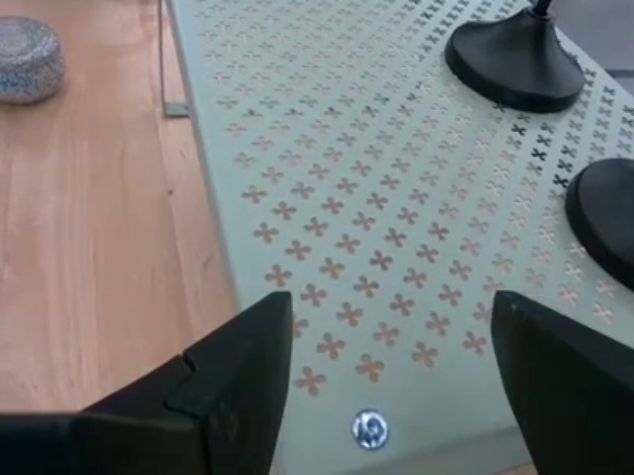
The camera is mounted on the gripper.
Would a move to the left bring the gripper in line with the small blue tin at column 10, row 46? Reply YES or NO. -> YES
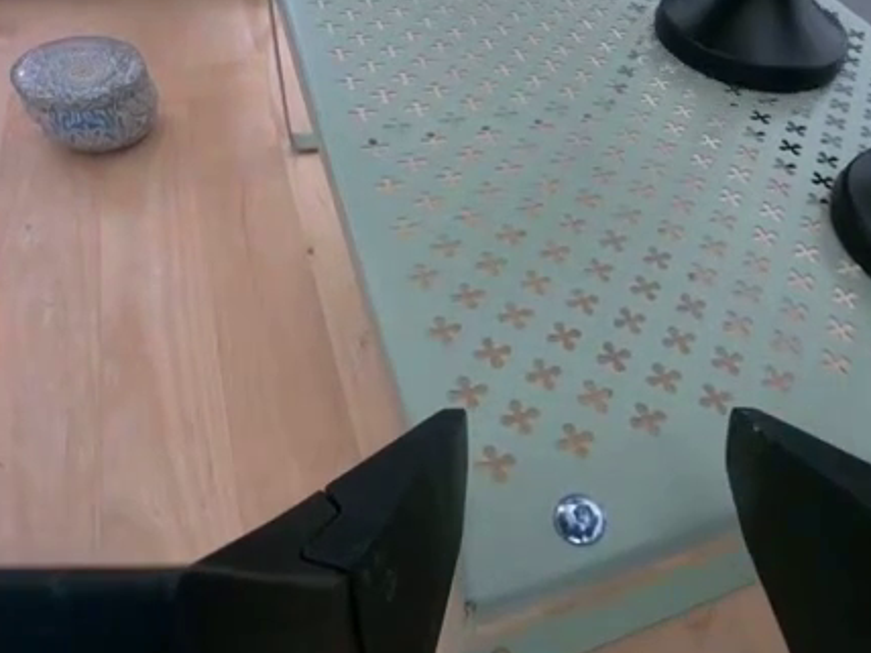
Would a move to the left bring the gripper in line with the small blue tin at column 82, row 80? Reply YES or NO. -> YES
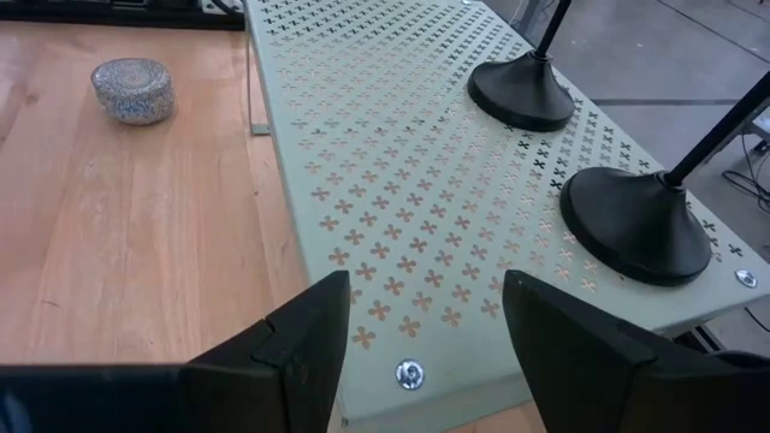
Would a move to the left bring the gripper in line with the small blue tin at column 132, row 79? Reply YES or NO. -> YES
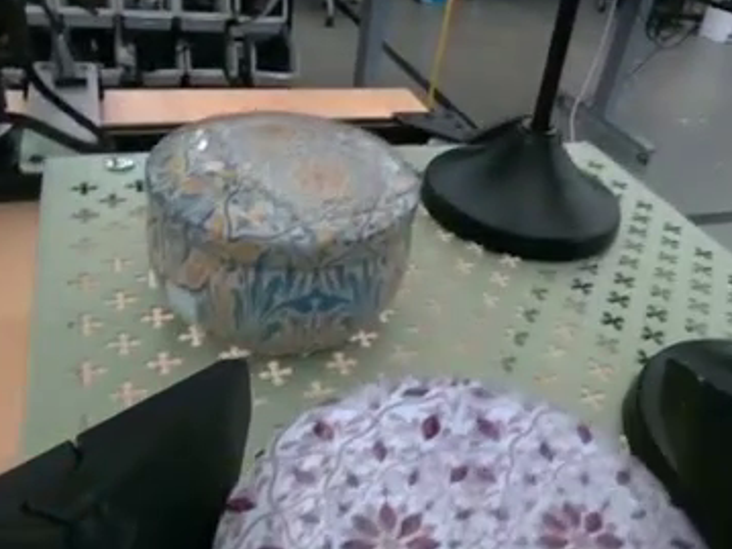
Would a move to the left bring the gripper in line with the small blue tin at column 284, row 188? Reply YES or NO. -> YES
